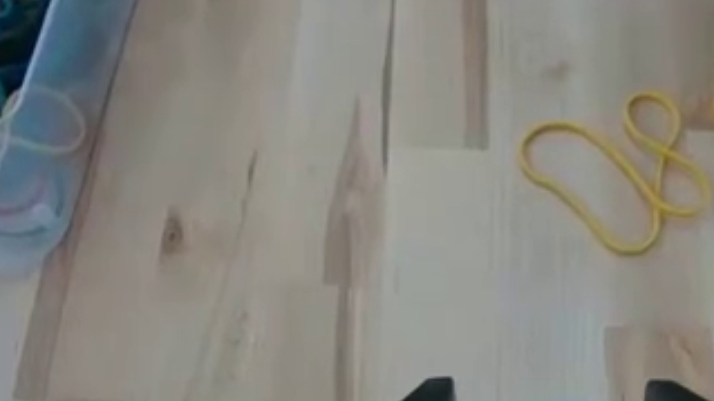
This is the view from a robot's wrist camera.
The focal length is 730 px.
**Does the spot at pixel (674, 252) appear deeper in the image than the spot at pixel (128, 30)?**
No

**What is the Euclidean distance between the spot at pixel (204, 99) and the spot at pixel (674, 252)? Use centimeters. Leave out the unit.**
21.1

**Depth reading at the spot at pixel (240, 131)? Use centimeters. Leave out the unit.**
32.7

**Quick one: how much further out is the spot at pixel (204, 99) than the spot at pixel (502, 357)? Use centimeters. Leave out the unit.**
7.0

**What's the camera depth reading for the spot at pixel (374, 216)? Use centimeters. Leave out the unit.**
30.2

